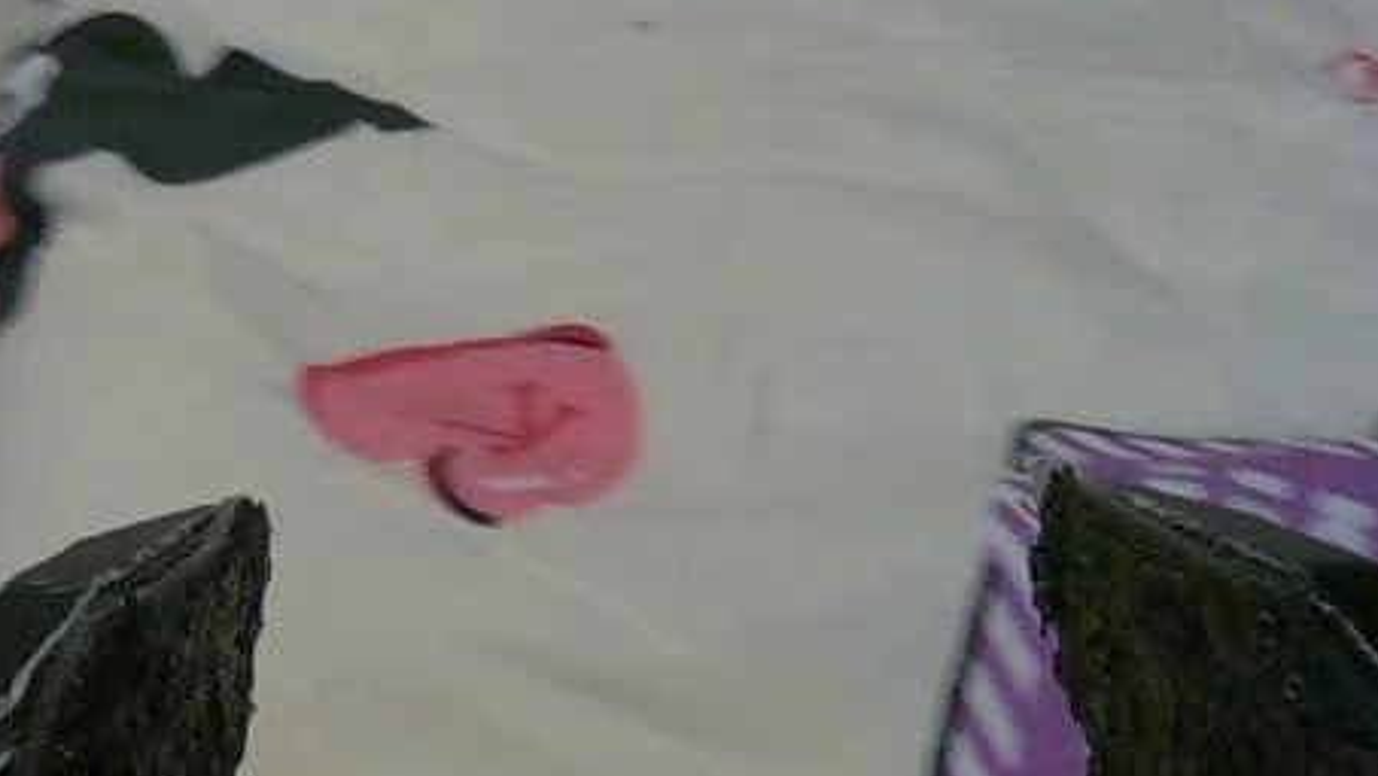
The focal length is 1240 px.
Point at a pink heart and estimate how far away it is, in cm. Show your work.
Location: (482, 418)
Edge pixels: (348, 450), (640, 408)
Apparent size = √((640 - 348)² + (450 - 408)²) = 295 px
True size ≈ 6.4 cm
Depth = focal length × true size / apparent size = 1240 × 6.4 / 295 = 26.9 cm
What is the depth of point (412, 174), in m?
0.34
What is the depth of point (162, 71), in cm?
39.6
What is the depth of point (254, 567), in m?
0.11
